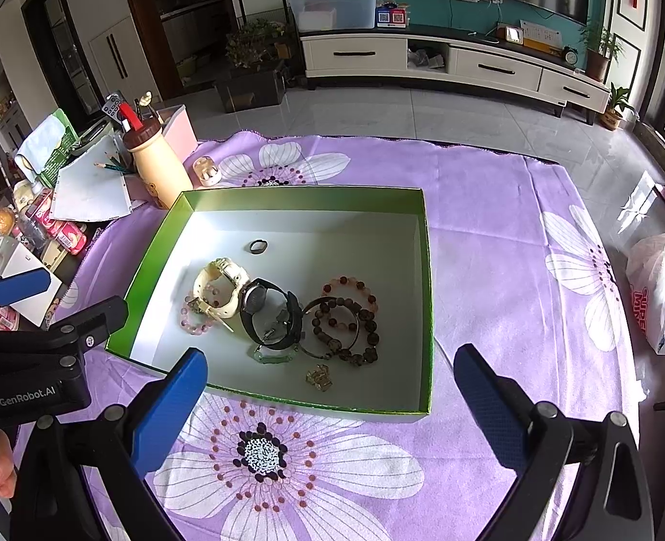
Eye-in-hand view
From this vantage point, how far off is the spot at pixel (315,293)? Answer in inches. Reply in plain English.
Looking through the camera, the spot at pixel (315,293) is about 12.0 inches away.
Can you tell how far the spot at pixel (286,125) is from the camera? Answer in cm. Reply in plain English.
In camera coordinates, the spot at pixel (286,125) has a depth of 141.5 centimetres.
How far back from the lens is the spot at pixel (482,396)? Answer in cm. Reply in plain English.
The camera is separated from the spot at pixel (482,396) by 8.0 centimetres.
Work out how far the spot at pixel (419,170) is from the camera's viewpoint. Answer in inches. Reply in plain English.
From where the picture was taken, the spot at pixel (419,170) is about 15.9 inches away.
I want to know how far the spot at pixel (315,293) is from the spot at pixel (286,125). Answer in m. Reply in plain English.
The actual distance between the spot at pixel (315,293) and the spot at pixel (286,125) is close to 1.378 metres.
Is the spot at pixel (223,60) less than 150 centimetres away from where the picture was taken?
no
